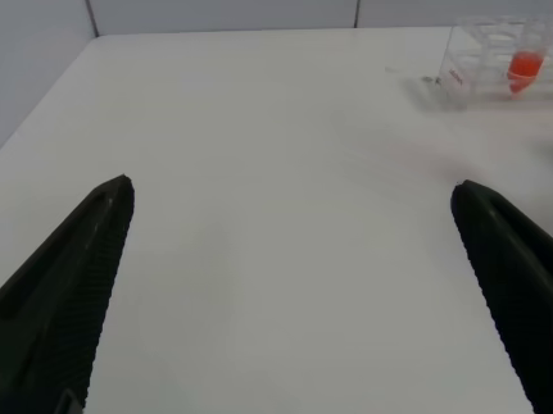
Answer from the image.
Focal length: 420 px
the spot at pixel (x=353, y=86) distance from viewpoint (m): 0.473
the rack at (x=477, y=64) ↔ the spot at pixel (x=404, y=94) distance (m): 0.076
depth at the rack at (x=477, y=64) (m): 0.437
